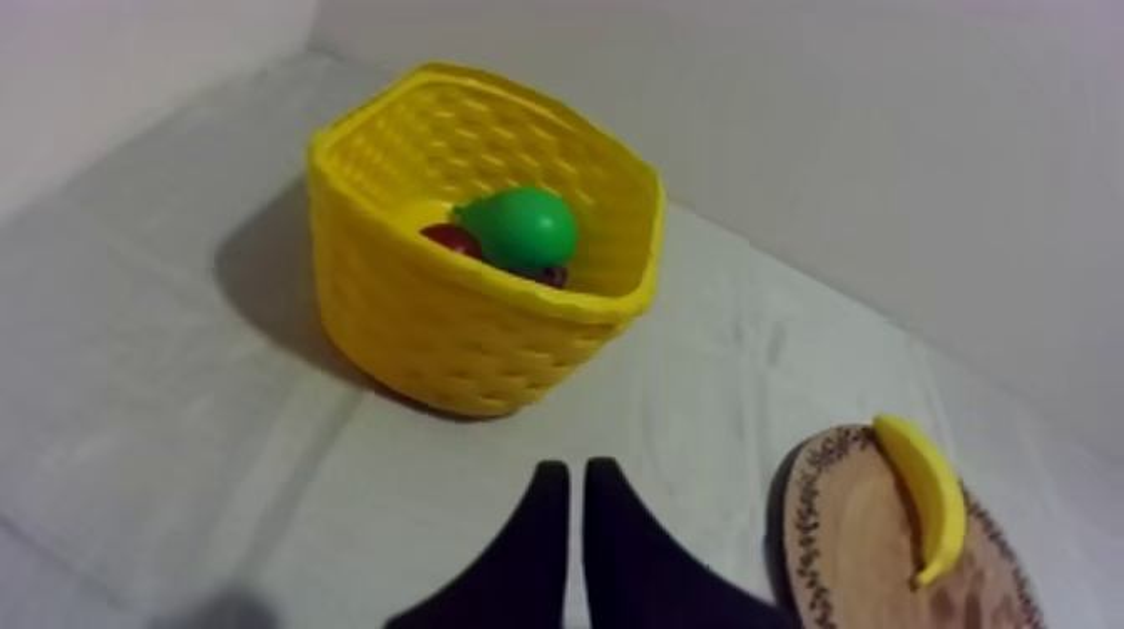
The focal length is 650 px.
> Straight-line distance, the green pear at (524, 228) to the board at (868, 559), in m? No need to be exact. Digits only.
0.31
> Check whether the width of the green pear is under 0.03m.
nope
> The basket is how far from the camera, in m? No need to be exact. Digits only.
0.29
